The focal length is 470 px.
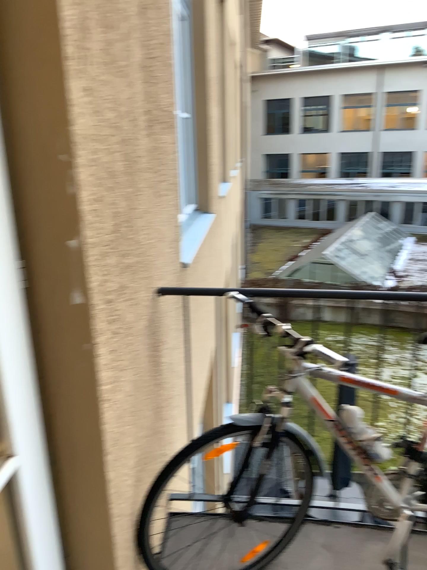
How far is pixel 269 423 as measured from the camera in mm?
1604

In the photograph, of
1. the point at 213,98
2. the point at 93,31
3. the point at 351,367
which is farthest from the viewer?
the point at 213,98

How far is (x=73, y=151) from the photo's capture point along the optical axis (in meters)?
1.02

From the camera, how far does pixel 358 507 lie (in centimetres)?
195

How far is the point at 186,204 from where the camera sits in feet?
12.6

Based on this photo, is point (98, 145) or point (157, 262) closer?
point (98, 145)

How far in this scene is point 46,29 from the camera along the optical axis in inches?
37.7

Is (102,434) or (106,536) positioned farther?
(106,536)

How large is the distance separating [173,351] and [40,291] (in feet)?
3.82

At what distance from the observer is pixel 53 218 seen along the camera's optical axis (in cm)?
107

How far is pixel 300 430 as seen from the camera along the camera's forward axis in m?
1.71

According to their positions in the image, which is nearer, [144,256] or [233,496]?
[144,256]

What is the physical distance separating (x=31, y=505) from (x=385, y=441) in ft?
4.20

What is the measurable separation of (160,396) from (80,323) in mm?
883

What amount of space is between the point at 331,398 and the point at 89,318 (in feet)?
3.38

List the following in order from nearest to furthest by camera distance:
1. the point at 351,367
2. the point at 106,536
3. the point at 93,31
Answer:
the point at 93,31 < the point at 106,536 < the point at 351,367

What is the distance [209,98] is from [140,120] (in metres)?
2.82

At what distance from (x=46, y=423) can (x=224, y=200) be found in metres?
3.52

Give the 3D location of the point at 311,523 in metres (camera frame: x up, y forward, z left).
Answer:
(-1.04, 2.00, -0.42)

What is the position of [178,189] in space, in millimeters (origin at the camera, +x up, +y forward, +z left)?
(695, 3670, 269)

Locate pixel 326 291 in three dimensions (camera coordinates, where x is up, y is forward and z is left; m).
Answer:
(-0.05, 1.83, -0.44)

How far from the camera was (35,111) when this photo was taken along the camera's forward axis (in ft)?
3.29

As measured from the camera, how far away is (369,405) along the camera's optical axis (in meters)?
1.92
